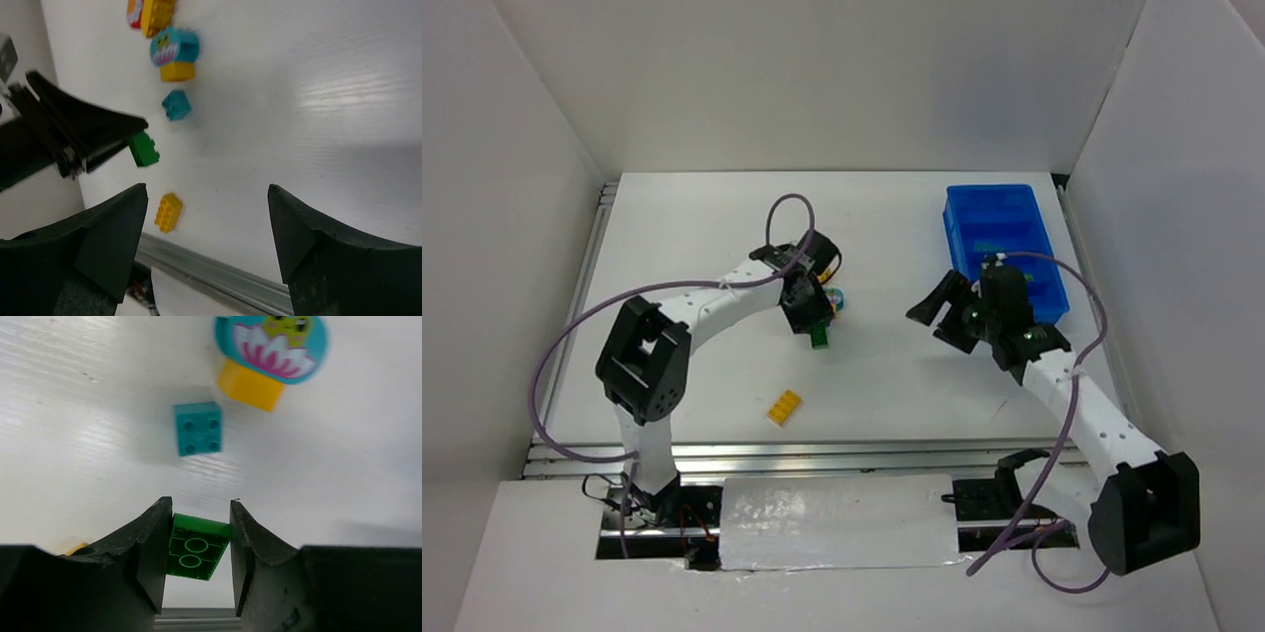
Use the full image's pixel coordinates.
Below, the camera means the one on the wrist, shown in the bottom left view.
(1) Set the gripper width for the teal lego at [198, 428]: how wide is it?
Solution: 31 millimeters.
